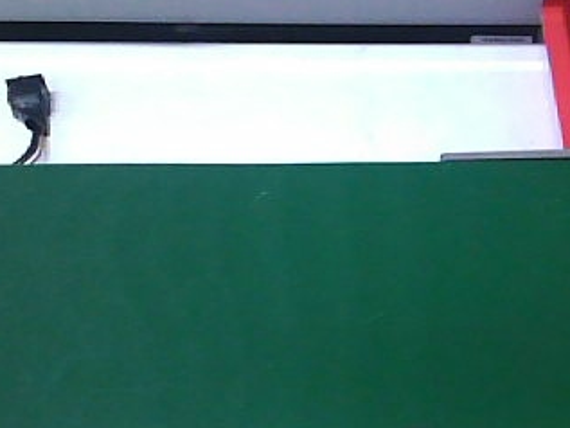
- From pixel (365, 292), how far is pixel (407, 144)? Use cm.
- Just about 17.1 cm.
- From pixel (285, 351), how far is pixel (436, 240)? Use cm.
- Just about 7.9 cm.
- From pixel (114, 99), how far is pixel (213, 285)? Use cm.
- Just about 22.0 cm.
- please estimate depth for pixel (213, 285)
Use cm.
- Looks like 35.2 cm.
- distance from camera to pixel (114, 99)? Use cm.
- About 53.9 cm from the camera.
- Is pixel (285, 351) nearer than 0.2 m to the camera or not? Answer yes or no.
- No.
